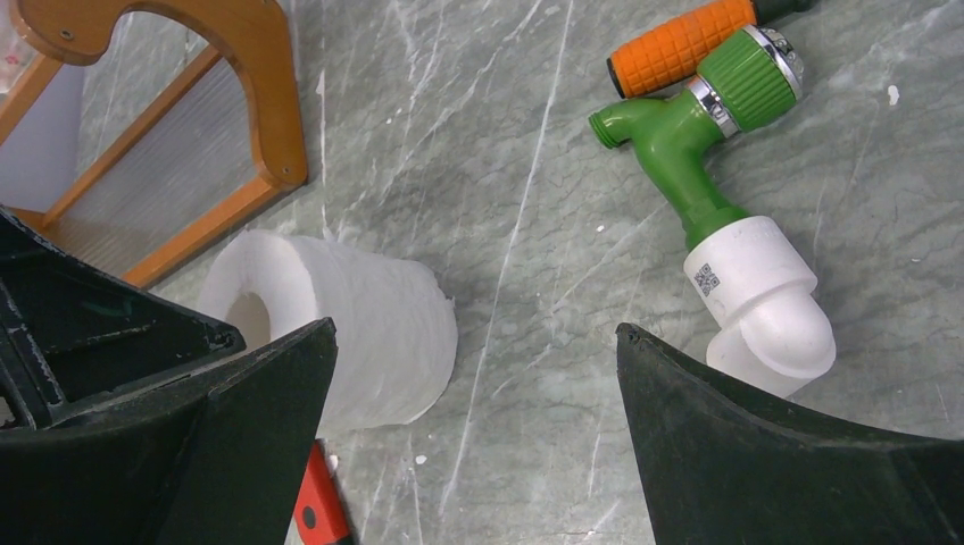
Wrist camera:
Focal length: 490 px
Is the small white fitting seen at <771, 349> to the right of the gripper?
1: No
2: Yes
2
Given that the green tap fitting seen at <741, 91> won't move, must the plain white paper towel roll go left or right to reach it?
1: right
2: left
1
Across the image, toward the plain white paper towel roll, which way does the orange handle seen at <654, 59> need to go? Left or right?
1: right
2: left
2
Will the fingertips go beyond the plain white paper towel roll if the gripper is pushed forward 5.1 inches?
1: No
2: Yes
2
Tell me if the small white fitting seen at <771, 349> is up or down from the green tap fitting seen at <741, 91> in this photo.
1: up
2: down
2
In the image, is the green tap fitting seen at <741, 91> up or down from the plain white paper towel roll?
1: up
2: down
1
